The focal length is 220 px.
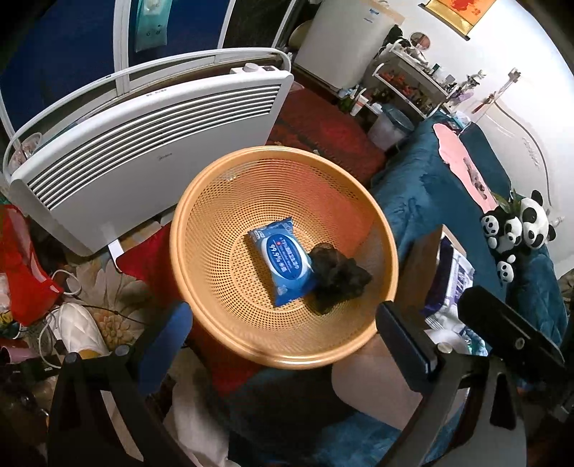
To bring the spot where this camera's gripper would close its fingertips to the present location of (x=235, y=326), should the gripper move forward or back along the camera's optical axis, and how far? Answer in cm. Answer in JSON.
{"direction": "forward", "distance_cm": 9.4}

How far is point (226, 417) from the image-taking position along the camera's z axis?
0.248 m

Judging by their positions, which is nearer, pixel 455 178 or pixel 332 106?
pixel 455 178

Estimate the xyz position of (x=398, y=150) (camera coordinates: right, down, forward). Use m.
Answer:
(0.756, -0.605, 1.257)

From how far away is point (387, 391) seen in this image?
14.1cm

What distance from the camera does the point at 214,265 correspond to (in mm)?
291

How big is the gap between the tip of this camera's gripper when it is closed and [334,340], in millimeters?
128

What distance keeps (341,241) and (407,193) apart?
295mm

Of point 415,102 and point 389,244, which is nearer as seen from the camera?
point 389,244

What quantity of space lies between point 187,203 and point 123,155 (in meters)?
0.313

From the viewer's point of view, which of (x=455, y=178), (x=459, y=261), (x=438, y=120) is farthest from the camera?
(x=438, y=120)

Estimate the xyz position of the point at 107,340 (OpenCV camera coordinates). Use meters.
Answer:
(-0.573, 0.318, 0.483)

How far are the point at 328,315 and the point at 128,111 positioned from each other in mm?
482

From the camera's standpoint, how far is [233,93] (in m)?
0.420

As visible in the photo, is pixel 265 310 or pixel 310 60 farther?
pixel 310 60

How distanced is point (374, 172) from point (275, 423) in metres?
1.295

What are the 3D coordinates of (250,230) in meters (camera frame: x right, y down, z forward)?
(-0.054, -0.016, 0.333)

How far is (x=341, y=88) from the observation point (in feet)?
4.208

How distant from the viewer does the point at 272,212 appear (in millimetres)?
339

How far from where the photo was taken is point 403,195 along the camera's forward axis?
48.9cm

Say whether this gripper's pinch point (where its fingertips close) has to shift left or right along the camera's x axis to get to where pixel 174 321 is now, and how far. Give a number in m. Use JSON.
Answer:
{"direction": "left", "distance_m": 0.051}

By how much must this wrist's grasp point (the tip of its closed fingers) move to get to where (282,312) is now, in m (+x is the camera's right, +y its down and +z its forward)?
(-0.005, 0.065, 0.167)

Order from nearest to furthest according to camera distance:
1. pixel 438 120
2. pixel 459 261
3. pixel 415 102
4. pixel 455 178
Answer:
pixel 459 261
pixel 455 178
pixel 438 120
pixel 415 102

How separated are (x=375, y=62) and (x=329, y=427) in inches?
74.19

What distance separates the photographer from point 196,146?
0.507 metres

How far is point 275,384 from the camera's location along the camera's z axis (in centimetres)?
24.6

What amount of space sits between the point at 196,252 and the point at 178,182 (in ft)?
1.454
